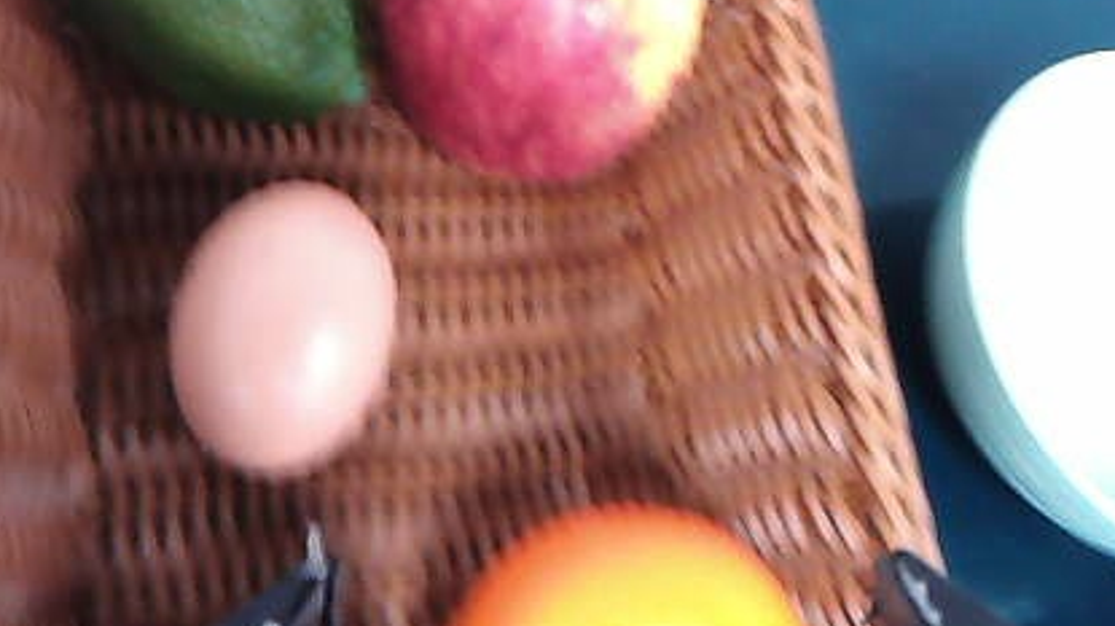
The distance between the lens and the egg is 9 in.
